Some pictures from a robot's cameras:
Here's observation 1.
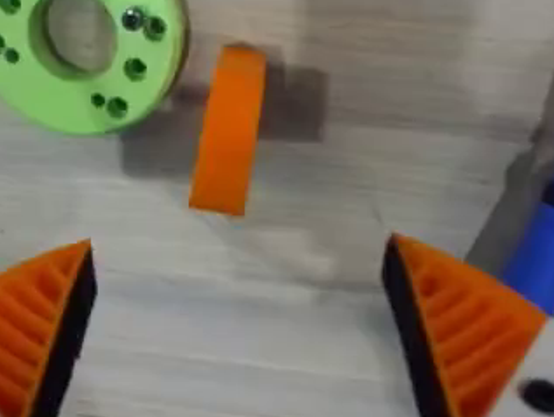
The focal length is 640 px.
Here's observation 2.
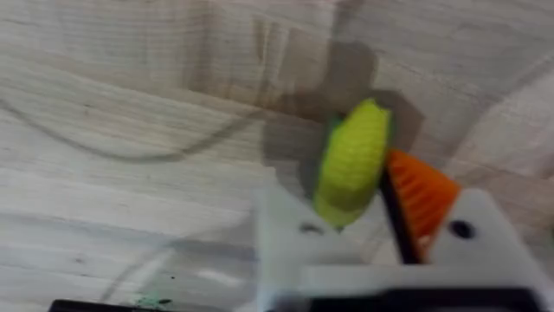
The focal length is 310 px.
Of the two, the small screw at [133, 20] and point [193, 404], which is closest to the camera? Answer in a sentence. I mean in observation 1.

The closer one is the small screw at [133, 20].

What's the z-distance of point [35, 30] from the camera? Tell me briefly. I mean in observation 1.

Estimated at 0.266 m.

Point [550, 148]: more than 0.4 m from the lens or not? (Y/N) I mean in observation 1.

N

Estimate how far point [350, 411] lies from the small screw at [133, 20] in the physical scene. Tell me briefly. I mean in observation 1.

About 0.247 m.

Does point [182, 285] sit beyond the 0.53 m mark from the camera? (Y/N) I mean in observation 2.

N

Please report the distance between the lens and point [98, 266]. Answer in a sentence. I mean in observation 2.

That's 0.257 m.

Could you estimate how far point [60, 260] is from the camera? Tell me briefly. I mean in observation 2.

Somewhere near 0.253 m.

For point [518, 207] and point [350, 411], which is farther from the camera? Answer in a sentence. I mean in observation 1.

Point [350, 411], it's more distant.

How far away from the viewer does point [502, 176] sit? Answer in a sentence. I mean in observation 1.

The depth is 0.311 m.

